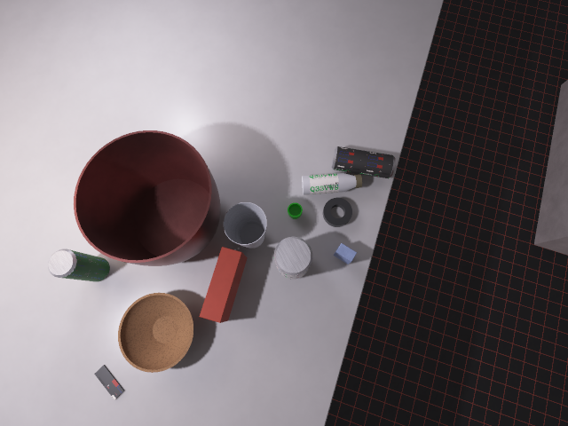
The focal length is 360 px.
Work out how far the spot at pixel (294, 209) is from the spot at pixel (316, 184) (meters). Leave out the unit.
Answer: 0.077
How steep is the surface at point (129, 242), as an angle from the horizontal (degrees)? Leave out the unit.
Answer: 76
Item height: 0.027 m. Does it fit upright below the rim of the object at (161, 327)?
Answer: Yes.
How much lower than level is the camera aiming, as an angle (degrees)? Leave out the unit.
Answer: 76
